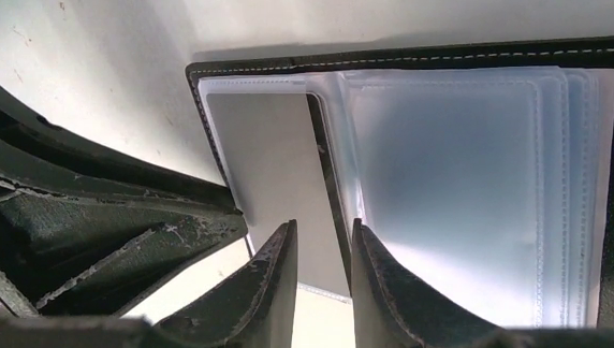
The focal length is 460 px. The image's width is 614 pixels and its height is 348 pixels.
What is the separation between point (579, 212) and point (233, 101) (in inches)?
4.83

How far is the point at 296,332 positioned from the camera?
0.792 feet

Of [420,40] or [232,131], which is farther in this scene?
[232,131]

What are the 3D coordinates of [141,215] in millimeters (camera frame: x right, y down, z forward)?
(-61, 15, 174)

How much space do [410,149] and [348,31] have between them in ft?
0.13

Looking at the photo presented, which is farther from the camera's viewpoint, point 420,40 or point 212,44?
point 212,44

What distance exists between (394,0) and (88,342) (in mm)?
118

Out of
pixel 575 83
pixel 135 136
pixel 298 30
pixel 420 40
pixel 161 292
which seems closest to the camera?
pixel 575 83

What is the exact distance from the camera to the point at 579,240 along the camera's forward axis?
116 mm

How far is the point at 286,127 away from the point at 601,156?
0.10 metres

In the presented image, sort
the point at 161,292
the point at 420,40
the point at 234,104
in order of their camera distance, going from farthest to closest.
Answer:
1. the point at 161,292
2. the point at 234,104
3. the point at 420,40

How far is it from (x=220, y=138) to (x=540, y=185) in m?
0.12

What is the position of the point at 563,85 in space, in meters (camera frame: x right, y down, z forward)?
(0.059, -0.020, 0.104)

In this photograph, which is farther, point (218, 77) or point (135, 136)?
point (135, 136)

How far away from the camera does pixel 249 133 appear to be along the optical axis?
0.595ft

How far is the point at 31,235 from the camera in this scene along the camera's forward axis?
16.0 centimetres

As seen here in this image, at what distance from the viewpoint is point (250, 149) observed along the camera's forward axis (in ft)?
0.61

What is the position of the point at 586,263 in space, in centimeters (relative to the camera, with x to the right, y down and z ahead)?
(7.3, 2.4, 11.7)

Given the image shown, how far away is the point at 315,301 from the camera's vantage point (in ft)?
0.71

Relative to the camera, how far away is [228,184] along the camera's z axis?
0.21 meters

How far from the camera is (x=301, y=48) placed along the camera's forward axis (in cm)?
15.5

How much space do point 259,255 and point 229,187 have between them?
3.81 inches

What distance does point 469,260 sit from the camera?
0.14 metres
